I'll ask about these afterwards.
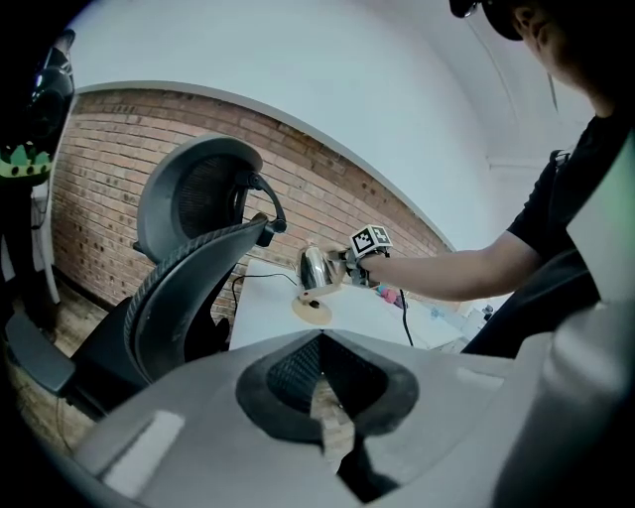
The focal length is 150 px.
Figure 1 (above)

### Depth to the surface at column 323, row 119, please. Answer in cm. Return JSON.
{"result_cm": 53.4}

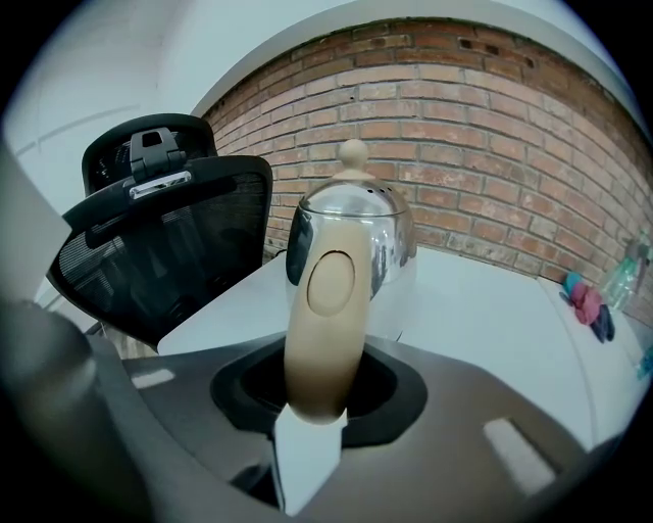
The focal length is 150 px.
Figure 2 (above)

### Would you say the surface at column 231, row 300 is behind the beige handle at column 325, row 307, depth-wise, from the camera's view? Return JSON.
{"result": true}

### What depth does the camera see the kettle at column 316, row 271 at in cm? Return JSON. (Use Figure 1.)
{"result_cm": 46.7}

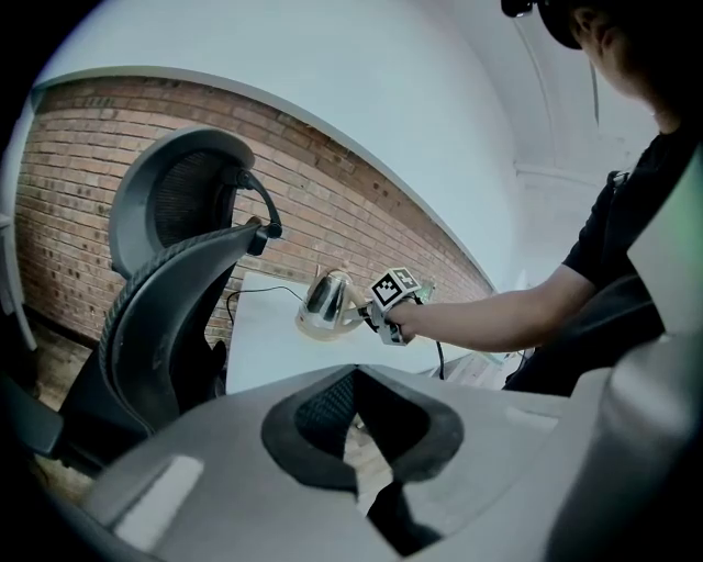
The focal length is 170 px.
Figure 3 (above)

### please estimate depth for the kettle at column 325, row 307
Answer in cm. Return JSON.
{"result_cm": 45.8}

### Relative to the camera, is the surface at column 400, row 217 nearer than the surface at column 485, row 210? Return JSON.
{"result": true}

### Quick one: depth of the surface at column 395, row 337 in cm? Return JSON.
{"result_cm": 35.4}

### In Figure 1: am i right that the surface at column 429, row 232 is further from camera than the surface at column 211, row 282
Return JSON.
{"result": true}

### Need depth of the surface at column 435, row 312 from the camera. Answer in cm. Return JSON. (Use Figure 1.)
{"result_cm": 99.8}

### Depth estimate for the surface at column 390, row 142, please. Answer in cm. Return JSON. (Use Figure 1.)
{"result_cm": 67.1}

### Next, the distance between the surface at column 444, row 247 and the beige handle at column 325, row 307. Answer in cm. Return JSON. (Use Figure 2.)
{"result_cm": 48.1}

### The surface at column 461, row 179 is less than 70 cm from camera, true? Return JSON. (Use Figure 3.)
{"result": false}

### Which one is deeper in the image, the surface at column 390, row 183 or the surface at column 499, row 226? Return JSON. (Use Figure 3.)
{"result": "surface at column 499, row 226"}

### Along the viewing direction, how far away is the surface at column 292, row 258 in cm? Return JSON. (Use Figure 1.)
{"result_cm": 82.3}

